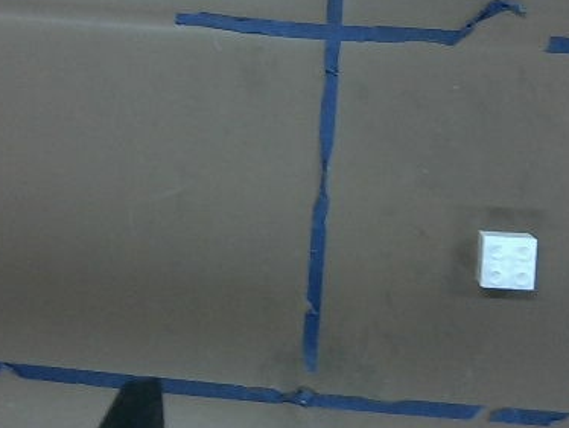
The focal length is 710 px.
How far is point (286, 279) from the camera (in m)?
0.457
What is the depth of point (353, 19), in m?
0.447
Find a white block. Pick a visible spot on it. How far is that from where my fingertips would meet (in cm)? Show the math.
Where the fingertips would meet: at (374, 393), depth: about 16.0 cm
White block: at (507, 253), depth: about 42.9 cm
Ahead = object depth - fingertip depth = 42.9 - 16.0 = 26.9 cm
Right of the fingertips: about 10.0 cm
Down from the fingertips: about 1.2 cm
Distance = sqrt(ahead^2 + right^2 + down^2) = sqrt(26.9^2 + 10.0^2 + 1.2^2) = 28.7 cm
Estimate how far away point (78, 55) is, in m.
0.457
